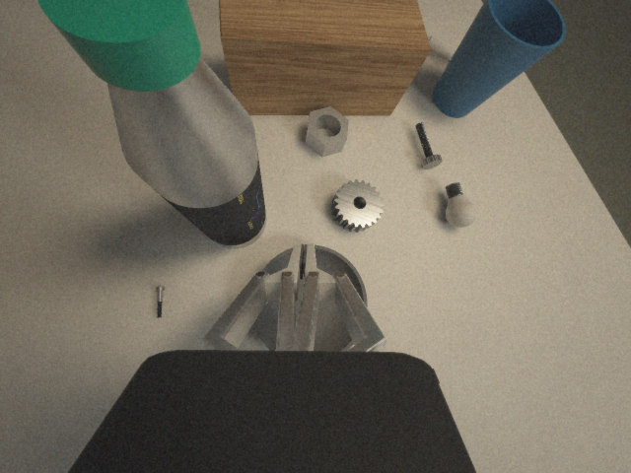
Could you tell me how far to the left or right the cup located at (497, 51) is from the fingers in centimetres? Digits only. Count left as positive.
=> -16.1
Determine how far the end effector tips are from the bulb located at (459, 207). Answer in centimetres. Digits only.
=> 15.9
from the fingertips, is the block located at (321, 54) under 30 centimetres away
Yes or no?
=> yes
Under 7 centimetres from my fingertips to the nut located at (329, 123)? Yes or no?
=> no
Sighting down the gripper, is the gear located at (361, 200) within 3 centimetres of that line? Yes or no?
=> no
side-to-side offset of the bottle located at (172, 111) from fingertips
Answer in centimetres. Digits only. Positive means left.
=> +3.5
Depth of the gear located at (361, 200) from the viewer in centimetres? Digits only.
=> 22.8
